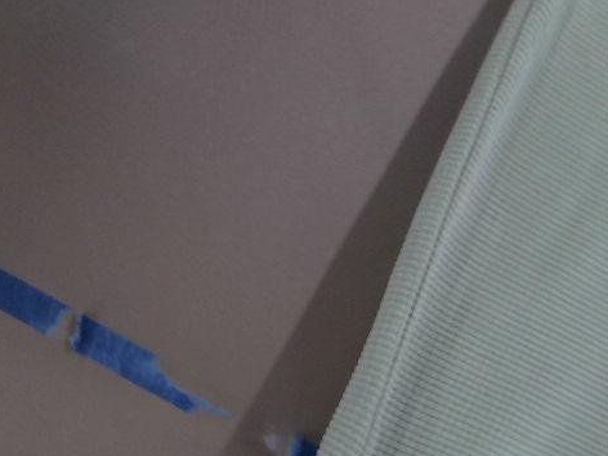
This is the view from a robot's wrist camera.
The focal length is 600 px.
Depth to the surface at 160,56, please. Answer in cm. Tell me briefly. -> The distance from the camera to the surface at 160,56 is 18.7 centimeters.
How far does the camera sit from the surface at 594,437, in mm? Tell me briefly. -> Seen from the camera, the surface at 594,437 lies at a depth of 210 millimeters.
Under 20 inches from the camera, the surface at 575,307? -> yes
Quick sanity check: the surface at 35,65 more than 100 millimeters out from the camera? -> yes
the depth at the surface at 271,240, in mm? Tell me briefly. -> From where the picture was taken, the surface at 271,240 is about 192 millimeters away.
